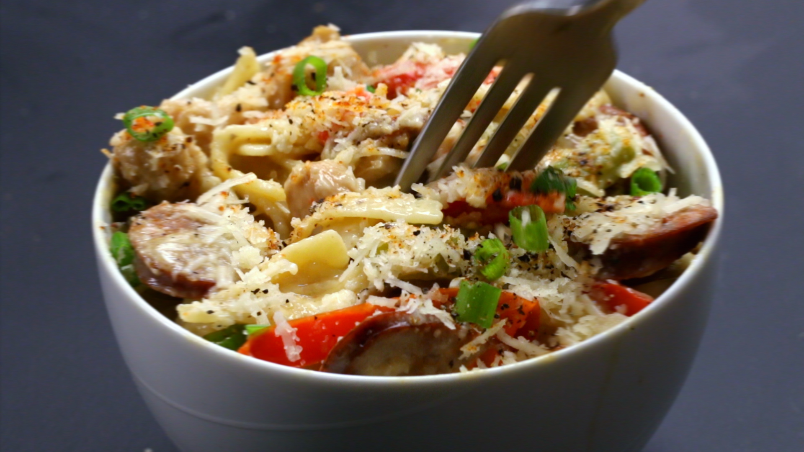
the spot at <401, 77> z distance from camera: 11.0 in
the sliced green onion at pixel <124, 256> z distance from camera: 8.9 in
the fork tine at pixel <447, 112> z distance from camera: 9.1 in
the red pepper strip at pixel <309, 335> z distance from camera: 8.1 in
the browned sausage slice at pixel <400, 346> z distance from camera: 7.9 in
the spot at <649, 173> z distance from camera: 9.8 in
